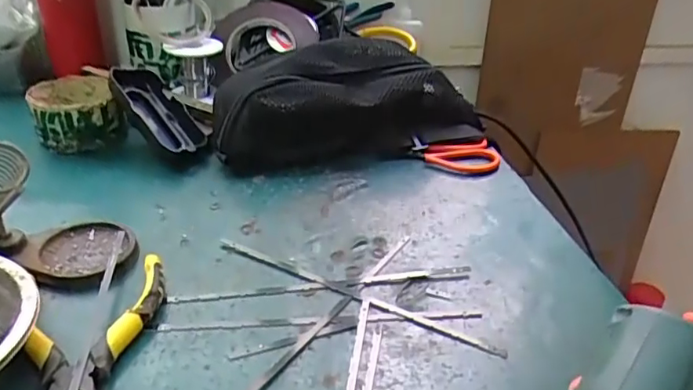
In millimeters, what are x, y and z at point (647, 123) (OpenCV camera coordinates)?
(437, -104, 802)

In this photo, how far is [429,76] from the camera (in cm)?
51.7

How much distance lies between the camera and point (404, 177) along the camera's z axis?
505mm

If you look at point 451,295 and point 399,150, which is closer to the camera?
point 451,295

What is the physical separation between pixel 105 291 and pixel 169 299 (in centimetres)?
4.2

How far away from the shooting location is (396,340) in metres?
0.345

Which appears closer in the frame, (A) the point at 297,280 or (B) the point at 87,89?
(A) the point at 297,280

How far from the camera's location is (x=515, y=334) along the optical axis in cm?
35.0

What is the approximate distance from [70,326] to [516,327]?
0.282 meters

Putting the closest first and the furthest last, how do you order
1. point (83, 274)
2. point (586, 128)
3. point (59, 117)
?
1. point (83, 274)
2. point (59, 117)
3. point (586, 128)

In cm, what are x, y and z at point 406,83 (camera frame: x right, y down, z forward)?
(5.5, -10.3, 50.8)

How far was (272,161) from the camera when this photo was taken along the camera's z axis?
1.633 ft

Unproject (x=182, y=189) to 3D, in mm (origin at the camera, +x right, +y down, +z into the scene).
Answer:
(-138, -4, 466)

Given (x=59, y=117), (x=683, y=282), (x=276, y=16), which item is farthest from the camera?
(x=683, y=282)

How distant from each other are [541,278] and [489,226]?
6.0 cm

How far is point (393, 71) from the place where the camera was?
0.503 meters

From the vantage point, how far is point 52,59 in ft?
2.083

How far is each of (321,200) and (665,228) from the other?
727mm

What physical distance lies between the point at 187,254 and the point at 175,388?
11.7 cm

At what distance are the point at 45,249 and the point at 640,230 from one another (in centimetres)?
88.7

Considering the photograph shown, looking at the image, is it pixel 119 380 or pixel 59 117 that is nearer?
pixel 119 380

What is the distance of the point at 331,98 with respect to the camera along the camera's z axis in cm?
49.2

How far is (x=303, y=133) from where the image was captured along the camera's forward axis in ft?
1.646
